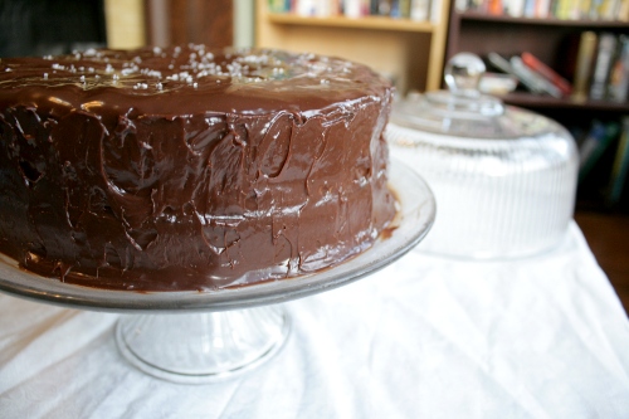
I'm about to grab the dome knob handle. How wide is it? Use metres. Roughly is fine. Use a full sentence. A gripper closing on the dome knob handle needs an opening of about 0.04 metres.
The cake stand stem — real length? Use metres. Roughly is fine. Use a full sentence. End to end, the cake stand stem spans about 0.14 metres.
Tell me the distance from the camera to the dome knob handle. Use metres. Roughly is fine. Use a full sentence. From the viewpoint of this photo, the dome knob handle is 0.77 metres away.
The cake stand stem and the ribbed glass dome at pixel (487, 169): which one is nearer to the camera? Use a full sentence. Looking at the cake stand stem and the ribbed glass dome at pixel (487, 169), the camera sits closer to the cake stand stem.
